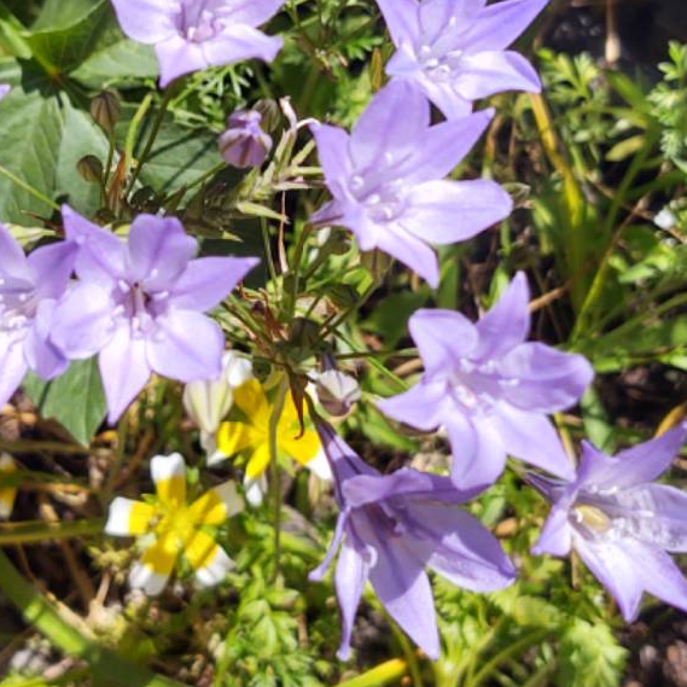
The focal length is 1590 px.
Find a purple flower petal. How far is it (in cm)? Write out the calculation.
Pixel: (406, 593)
Opposite edges: (383, 541), (435, 658)
Apparent size = √((435 - 383)² + (658 - 541)²) = 128 px
Real size ≈ 2.3 cm
Depth = focal length · real size / apparent size = 1590 · 2.3 / 128 = 28.6 cm
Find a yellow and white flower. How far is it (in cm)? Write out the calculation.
Pixel: (174, 527)
Opposite edges: (159, 592), (182, 458)
Apparent size = √((182 - 159)² + (592 - 458)²) = 136 px
Real size ≈ 3.1 cm
Depth = focal length · real size / apparent size = 1590 · 3.1 / 136 = 36.2 cm
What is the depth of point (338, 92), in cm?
38.9
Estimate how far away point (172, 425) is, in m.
0.390
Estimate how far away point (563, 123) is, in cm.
41.5
